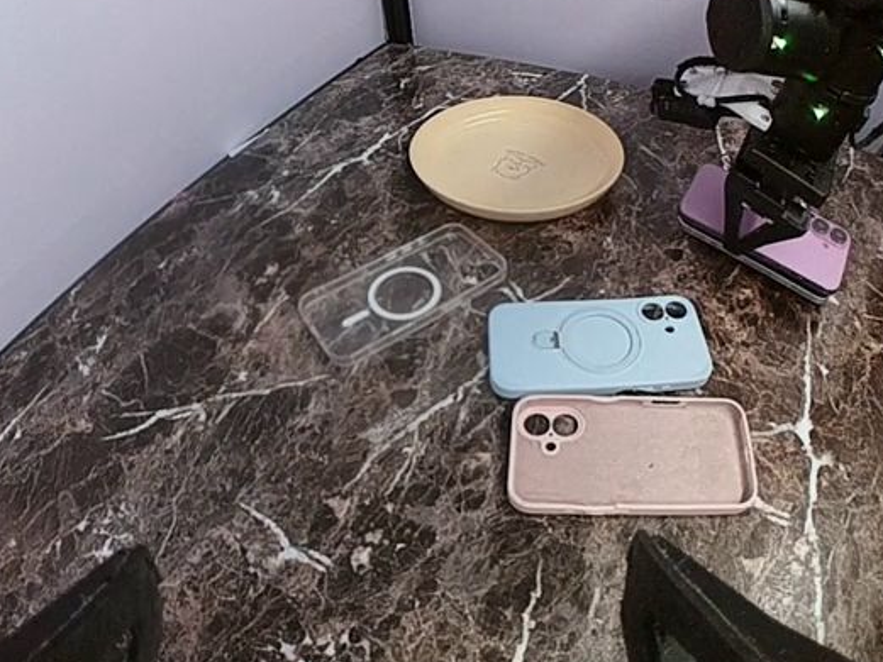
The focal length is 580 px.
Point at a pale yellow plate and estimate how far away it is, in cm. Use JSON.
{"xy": [512, 158], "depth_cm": 54.1}
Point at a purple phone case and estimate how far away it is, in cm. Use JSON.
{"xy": [809, 256], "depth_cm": 36.6}
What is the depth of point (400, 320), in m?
0.419
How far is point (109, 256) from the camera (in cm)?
55.6
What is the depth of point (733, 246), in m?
0.383
